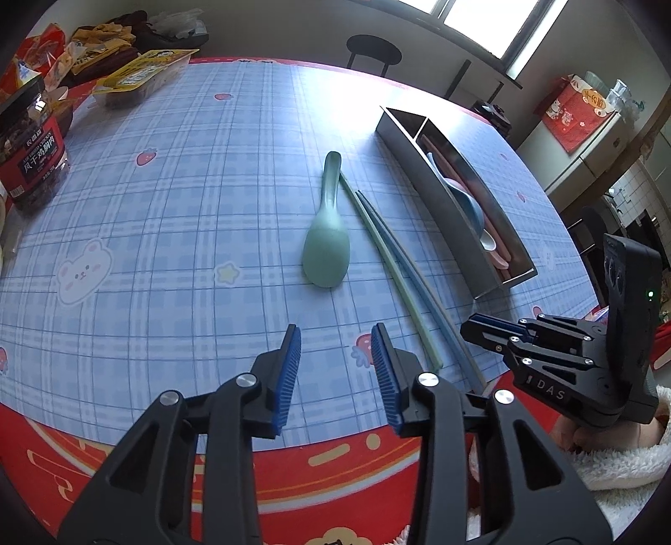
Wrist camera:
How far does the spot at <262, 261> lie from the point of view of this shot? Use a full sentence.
The spot at <262, 261> has a depth from the camera of 0.190m.
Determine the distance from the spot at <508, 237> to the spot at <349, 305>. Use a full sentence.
A string stretched from the spot at <508, 237> to the spot at <349, 305> would measure 0.220m.
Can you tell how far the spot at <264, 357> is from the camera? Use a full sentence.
From the viewpoint of this photo, the spot at <264, 357> is 0.096m away.
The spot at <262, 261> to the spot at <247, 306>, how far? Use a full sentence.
The Euclidean distance from the spot at <262, 261> to the spot at <247, 306> measures 0.037m.
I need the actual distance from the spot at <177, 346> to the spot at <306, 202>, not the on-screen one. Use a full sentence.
Taking depth into account, the spot at <177, 346> and the spot at <306, 202> are 0.163m apart.
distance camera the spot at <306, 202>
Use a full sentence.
The distance from the camera to the spot at <306, 202> comes out to 0.231m.
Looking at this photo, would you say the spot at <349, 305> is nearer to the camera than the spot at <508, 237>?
Yes
